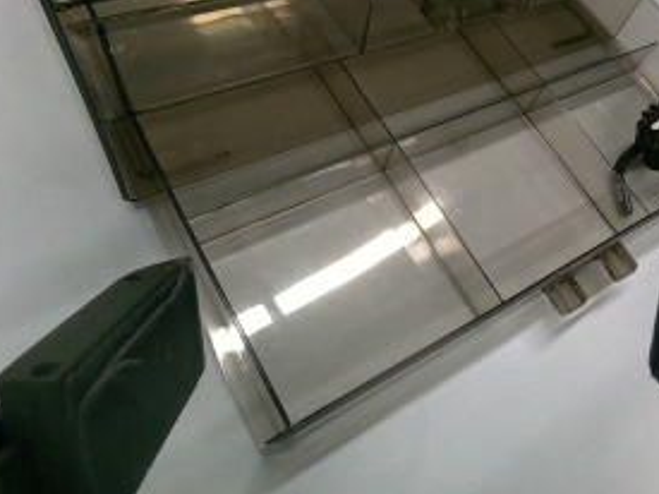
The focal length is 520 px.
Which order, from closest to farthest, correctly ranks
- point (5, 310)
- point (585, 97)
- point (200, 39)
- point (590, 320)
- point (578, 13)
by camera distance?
point (200, 39), point (5, 310), point (590, 320), point (585, 97), point (578, 13)

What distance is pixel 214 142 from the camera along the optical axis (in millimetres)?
186

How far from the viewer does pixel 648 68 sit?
23.9 centimetres

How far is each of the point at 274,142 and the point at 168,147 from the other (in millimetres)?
36

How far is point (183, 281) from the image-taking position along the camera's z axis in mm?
83

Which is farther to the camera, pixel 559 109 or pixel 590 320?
pixel 559 109

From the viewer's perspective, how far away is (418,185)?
190 mm

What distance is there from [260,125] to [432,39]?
0.089 metres

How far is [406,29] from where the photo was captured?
16.6cm

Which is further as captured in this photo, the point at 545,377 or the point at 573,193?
the point at 573,193

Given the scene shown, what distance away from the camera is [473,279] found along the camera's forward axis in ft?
0.576

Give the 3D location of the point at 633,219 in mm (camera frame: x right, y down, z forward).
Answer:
(121, -11, 196)

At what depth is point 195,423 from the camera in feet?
0.478

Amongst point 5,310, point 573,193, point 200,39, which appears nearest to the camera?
point 200,39

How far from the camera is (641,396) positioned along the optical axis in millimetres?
163

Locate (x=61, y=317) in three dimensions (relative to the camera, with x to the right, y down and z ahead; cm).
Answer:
(-7.6, 2.0, 15.4)

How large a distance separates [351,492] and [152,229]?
0.327ft

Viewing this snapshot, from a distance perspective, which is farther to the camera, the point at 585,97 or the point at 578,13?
the point at 578,13

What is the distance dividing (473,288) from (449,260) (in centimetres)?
1.3

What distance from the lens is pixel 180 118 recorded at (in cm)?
18.8

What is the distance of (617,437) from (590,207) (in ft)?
0.284

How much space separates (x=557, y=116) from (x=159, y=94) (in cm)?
16.2

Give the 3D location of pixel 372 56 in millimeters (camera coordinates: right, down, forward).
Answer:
(18, -79, 214)
